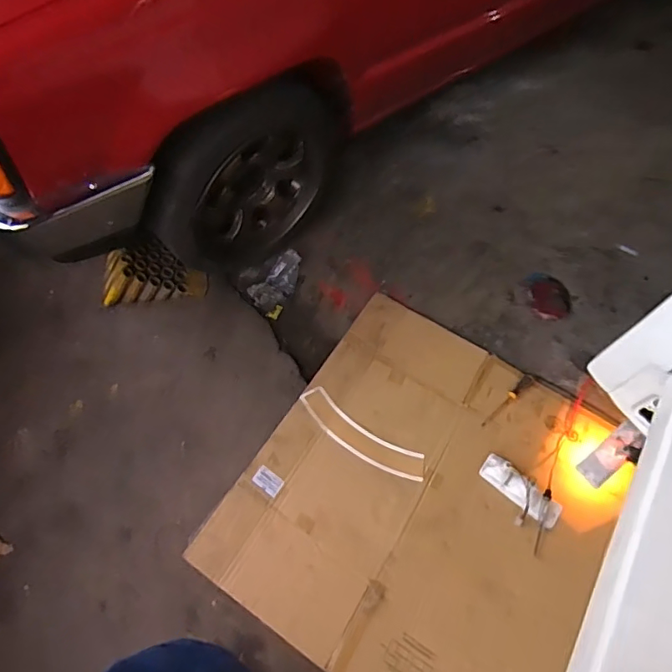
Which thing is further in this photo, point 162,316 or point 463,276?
point 463,276

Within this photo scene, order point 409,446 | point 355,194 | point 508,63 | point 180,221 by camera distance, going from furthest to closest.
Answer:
point 508,63, point 355,194, point 409,446, point 180,221

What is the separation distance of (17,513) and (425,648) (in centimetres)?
109.3

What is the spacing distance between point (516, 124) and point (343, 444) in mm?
1691

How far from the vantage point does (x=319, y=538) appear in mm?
1354

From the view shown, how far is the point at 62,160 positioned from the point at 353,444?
3.445ft

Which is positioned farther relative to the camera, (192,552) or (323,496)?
(323,496)

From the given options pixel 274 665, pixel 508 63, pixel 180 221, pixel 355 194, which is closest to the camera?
pixel 274 665

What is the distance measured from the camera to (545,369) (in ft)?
5.622

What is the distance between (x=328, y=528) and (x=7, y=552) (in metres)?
0.825

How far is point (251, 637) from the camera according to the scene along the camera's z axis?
1.226 metres

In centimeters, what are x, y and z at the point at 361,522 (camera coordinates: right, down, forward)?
(6.7, 50.2, 138.3)

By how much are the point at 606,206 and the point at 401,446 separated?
1.174m

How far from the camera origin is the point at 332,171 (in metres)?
1.744

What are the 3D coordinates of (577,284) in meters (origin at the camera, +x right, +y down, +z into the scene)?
(0.869, -0.188, 1.864)

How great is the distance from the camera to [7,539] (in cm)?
127.9

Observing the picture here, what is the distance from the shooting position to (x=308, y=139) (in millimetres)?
1582

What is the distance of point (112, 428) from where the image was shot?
1.412 m

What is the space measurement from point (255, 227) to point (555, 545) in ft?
4.181

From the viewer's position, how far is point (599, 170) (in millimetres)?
1892

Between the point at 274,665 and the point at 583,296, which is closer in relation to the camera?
the point at 274,665

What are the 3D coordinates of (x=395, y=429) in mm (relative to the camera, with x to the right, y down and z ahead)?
(179, 282, 1555)

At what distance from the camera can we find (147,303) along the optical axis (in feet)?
5.199
